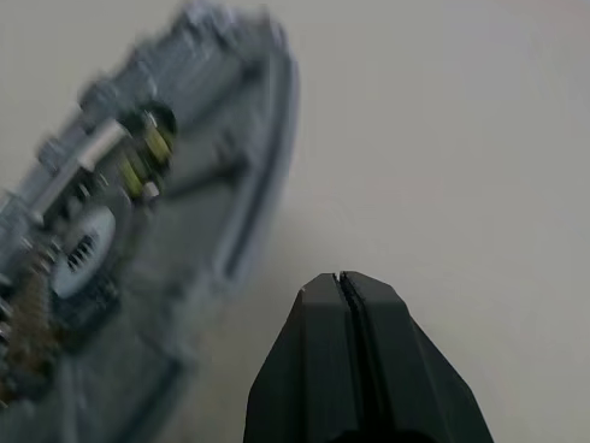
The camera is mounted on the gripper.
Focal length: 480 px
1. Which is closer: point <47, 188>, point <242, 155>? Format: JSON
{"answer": "point <242, 155>"}
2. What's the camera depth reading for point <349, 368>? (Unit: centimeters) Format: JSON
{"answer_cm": 6.5}
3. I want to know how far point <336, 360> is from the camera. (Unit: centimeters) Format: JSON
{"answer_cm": 6.6}
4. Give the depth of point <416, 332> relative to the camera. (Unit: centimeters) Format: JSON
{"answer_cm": 7.0}
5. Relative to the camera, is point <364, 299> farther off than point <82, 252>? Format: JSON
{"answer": false}
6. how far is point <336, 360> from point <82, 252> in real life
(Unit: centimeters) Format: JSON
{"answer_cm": 6.9}
